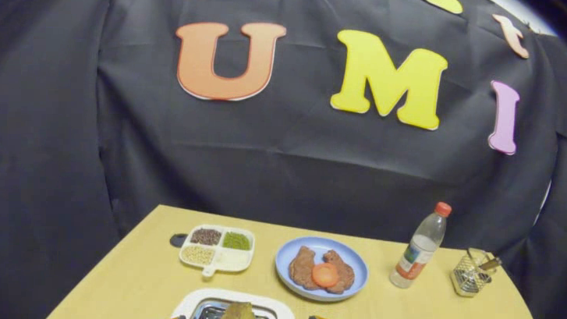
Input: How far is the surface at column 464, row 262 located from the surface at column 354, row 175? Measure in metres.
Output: 0.446 m
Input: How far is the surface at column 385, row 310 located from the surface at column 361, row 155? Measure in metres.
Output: 0.506 m
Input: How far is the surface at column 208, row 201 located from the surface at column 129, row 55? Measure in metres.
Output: 0.614 m
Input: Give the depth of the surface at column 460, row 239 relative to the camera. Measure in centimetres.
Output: 78.9 cm
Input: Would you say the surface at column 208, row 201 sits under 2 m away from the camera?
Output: yep
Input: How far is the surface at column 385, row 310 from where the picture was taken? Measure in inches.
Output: 15.1 in
